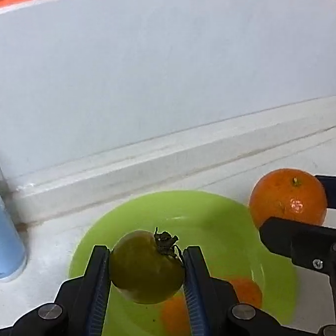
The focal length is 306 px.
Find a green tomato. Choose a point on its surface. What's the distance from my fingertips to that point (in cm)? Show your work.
Where the fingertips would meet: pixel (145, 256), depth ≈ 13.1 cm
Green tomato: pixel (145, 267), depth ≈ 10.3 cm
Forward = object depth − fingertip depth = 10.3 − 13.1 = -2.8 cm
Right of the fingertips ≈ 0.0 cm
Down from the fingertips ≈ -0.3 cm
Distance = √(forward² + right² + down²) = √((-2.8)² + 0.0² + (-0.3)²) = 2.8 cm
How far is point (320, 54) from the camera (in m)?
0.409
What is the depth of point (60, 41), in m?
0.266
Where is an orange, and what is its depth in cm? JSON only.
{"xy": [289, 198], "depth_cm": 13.4}
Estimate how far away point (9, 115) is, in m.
0.287
